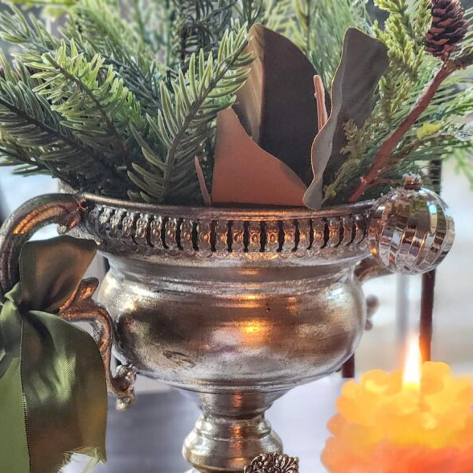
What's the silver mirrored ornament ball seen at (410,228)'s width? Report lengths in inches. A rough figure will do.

Somewhere near 2 in.

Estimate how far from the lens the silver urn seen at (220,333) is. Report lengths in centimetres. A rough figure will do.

It's about 92 cm away.

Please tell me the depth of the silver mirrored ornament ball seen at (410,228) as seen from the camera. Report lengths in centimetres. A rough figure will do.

Roughly 91 cm.

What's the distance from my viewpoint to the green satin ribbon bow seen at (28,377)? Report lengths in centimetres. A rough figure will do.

Roughly 92 cm.

